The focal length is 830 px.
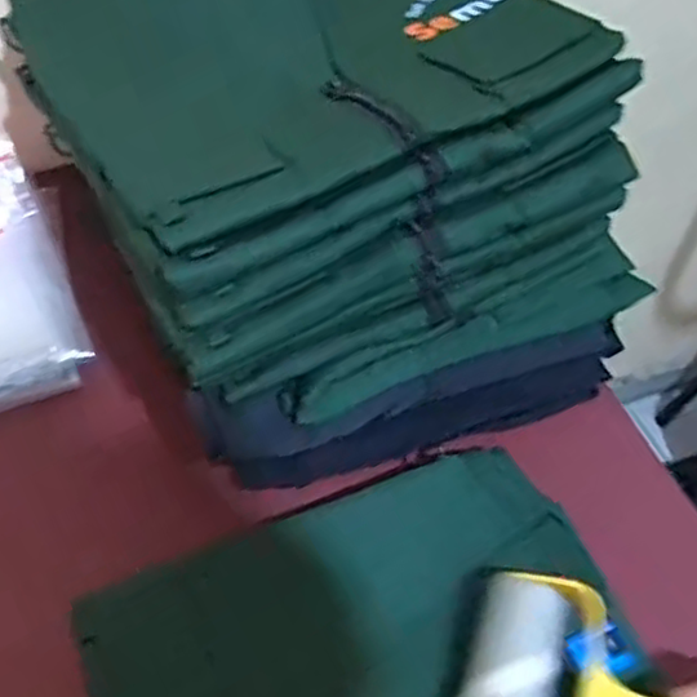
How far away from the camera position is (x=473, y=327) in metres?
0.51

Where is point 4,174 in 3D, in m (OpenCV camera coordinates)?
(-0.274, -0.139, 0.632)

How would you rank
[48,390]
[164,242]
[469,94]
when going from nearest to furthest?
[164,242], [469,94], [48,390]

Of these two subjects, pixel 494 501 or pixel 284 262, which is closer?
pixel 284 262

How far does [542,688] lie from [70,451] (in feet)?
1.09

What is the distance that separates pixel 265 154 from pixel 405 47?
140 millimetres

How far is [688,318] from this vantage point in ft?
4.92

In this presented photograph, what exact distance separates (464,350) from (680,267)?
1011 mm

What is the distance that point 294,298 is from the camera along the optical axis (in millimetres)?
416

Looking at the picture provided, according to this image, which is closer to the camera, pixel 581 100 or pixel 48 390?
pixel 581 100

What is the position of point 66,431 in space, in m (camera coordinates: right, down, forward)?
(-0.200, 0.059, 0.573)

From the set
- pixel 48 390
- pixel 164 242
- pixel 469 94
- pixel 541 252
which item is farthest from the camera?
pixel 48 390

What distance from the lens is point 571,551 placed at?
0.53 metres

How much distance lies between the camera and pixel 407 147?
16.35 inches

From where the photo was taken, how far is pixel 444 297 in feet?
1.58

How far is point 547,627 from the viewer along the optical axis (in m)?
0.47

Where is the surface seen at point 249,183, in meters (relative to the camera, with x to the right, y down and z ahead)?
(-0.049, -0.081, 0.401)

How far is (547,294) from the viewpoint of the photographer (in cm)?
54.0

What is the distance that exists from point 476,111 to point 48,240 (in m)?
0.35

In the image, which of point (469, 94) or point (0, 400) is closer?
point (469, 94)

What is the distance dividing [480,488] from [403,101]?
24.5 centimetres

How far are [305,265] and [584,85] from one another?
188mm

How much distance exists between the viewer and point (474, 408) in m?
0.58
